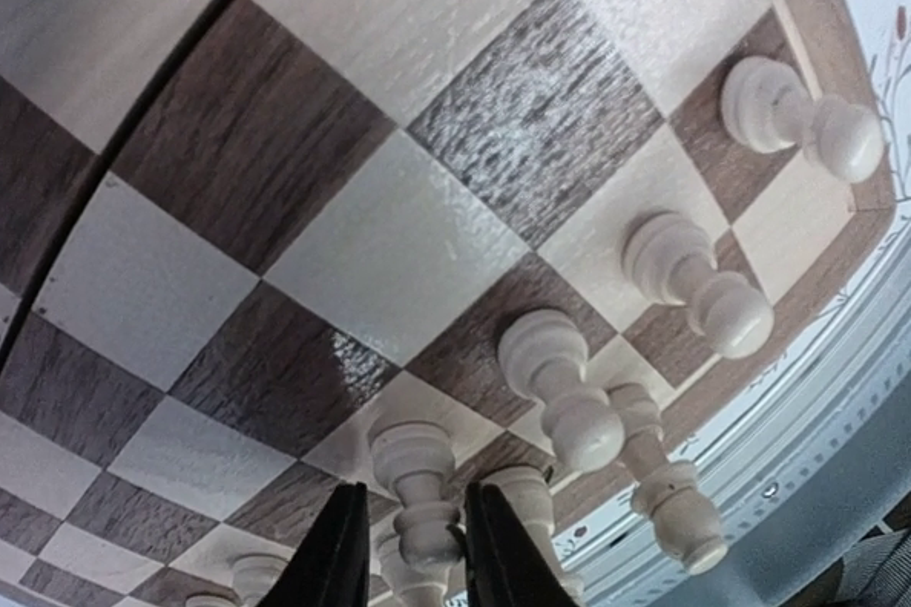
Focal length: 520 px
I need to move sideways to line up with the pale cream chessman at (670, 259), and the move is 4.1 cm to the right.
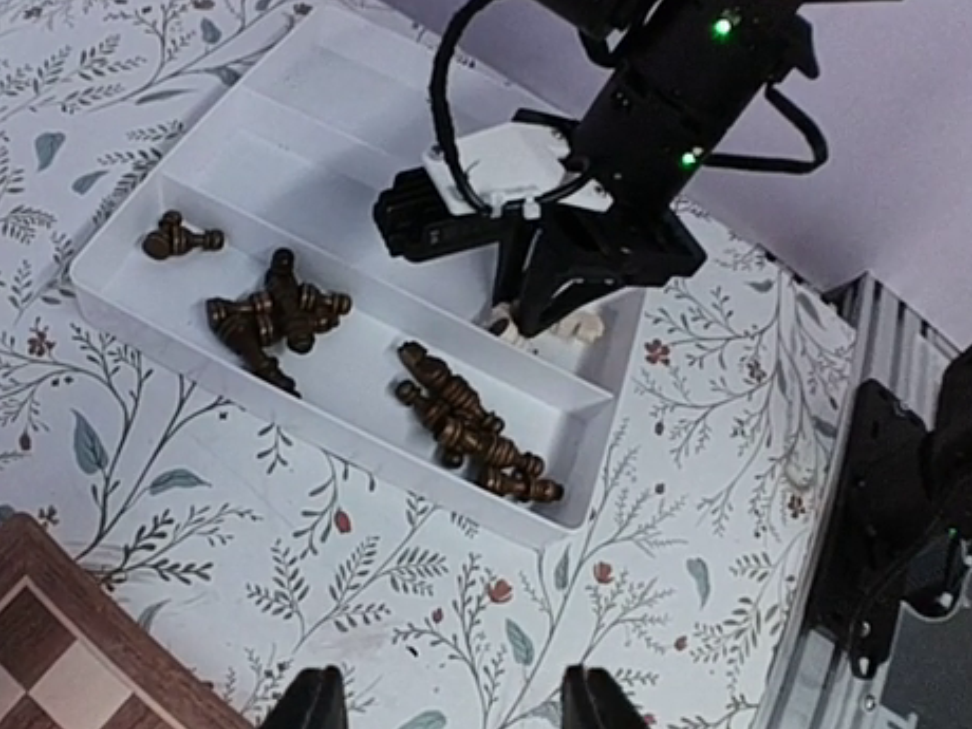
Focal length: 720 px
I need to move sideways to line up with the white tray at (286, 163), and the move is 9.9 cm to the left.
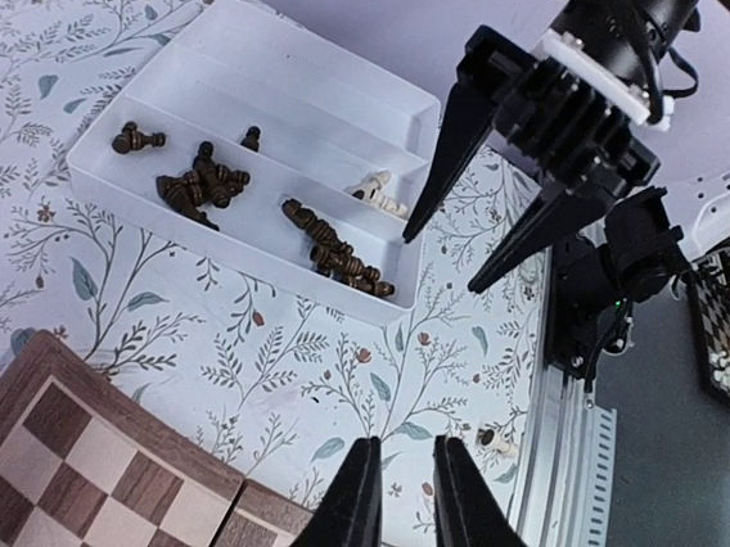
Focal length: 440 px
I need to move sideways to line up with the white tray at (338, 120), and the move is 6.3 cm to the left.
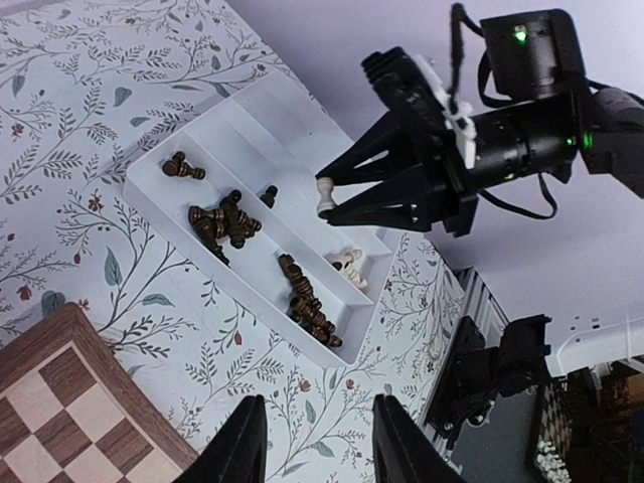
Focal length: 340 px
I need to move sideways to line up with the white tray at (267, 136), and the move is 5.9 cm to the left.
